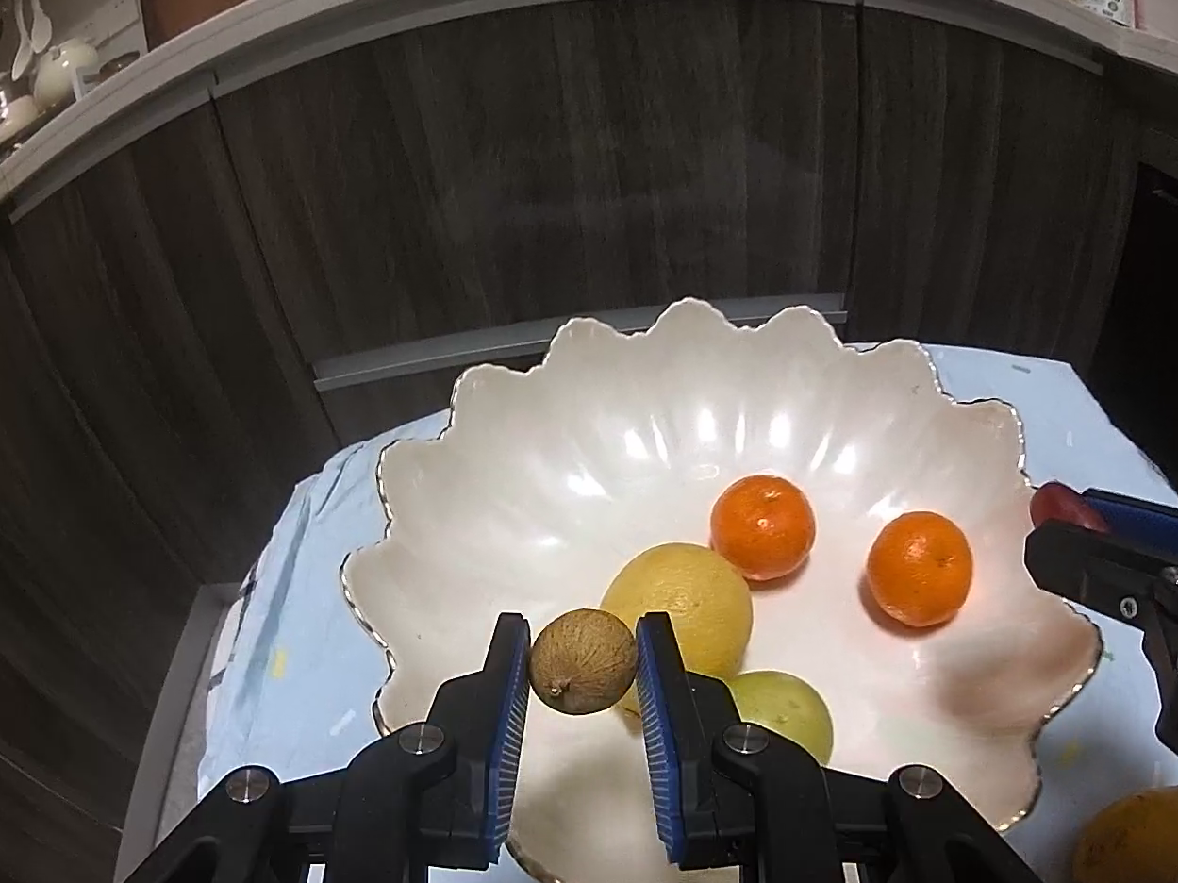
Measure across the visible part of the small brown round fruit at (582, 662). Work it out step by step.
True span ~ 2.2 cm
Endpoints: (582, 608), (582, 715)
Span in pixels = 715 - 608 = 107 px
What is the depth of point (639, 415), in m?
0.301
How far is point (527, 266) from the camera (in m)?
0.520
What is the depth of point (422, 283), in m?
0.523
